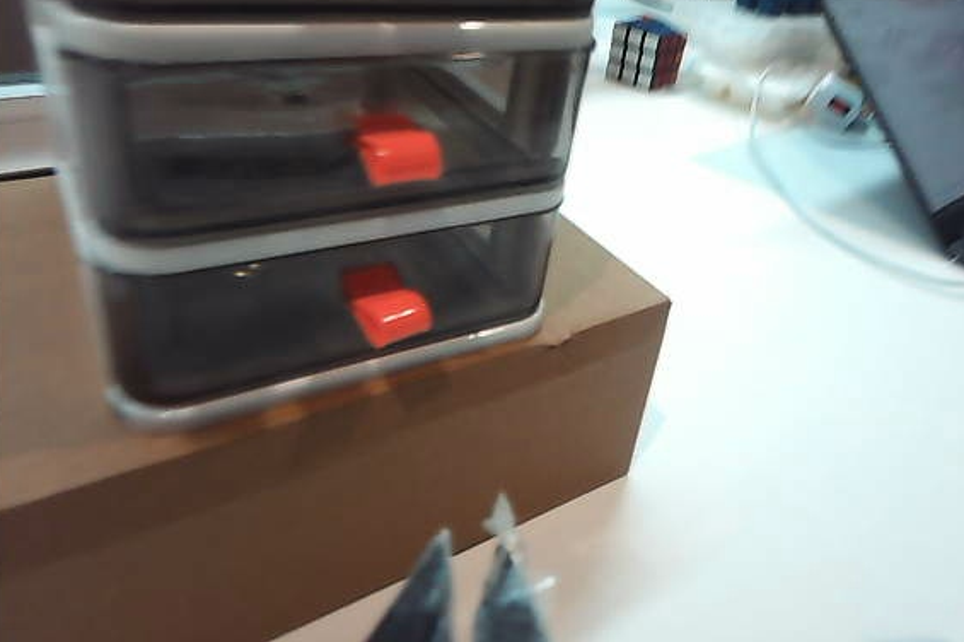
The axial distance from the jaws to the box seen at [149, 552] is 8.1 centimetres.
